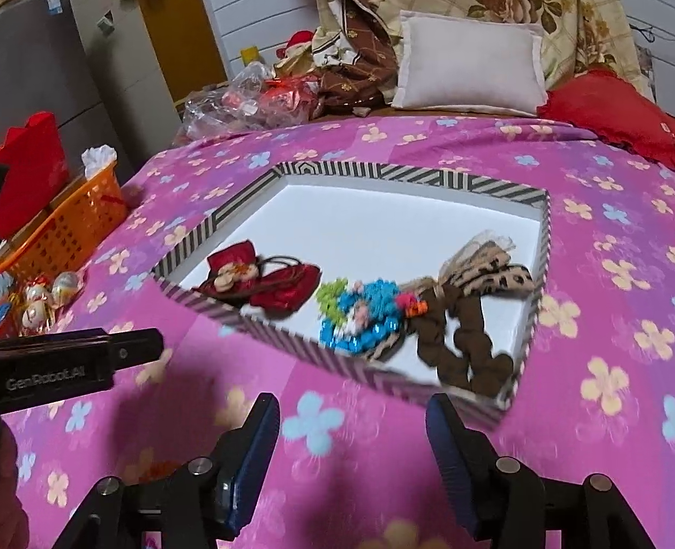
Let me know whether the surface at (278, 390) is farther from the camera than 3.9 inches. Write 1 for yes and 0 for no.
1

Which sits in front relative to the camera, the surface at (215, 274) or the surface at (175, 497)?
The surface at (175, 497).

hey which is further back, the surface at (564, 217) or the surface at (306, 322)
The surface at (564, 217).

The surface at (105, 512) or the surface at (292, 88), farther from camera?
The surface at (292, 88).

